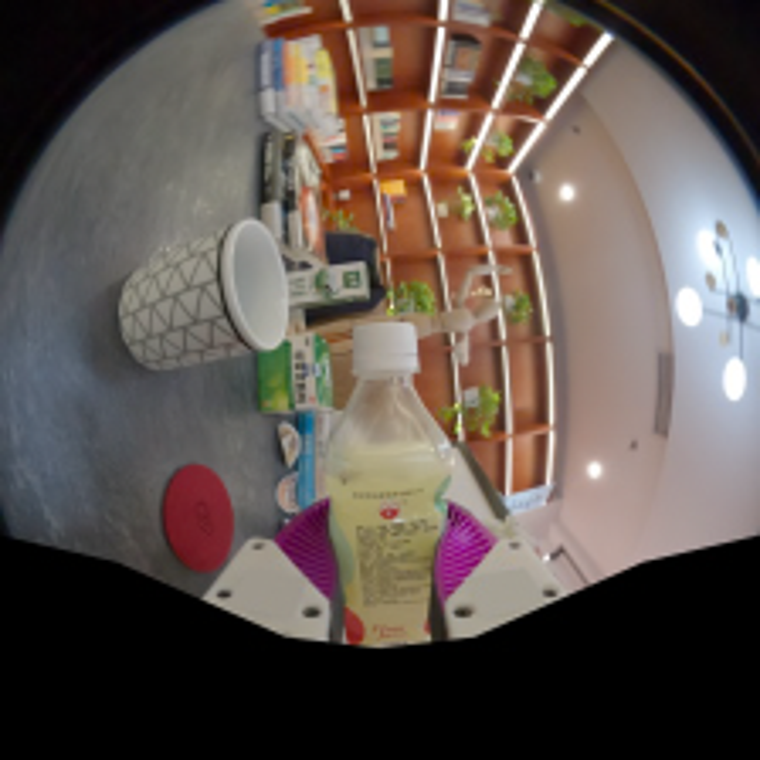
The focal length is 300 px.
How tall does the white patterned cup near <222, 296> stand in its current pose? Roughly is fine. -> 9 centimetres.
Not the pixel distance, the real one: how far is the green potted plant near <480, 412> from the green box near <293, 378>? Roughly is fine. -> 214 centimetres.
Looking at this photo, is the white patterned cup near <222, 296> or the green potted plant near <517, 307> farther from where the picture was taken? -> The green potted plant.
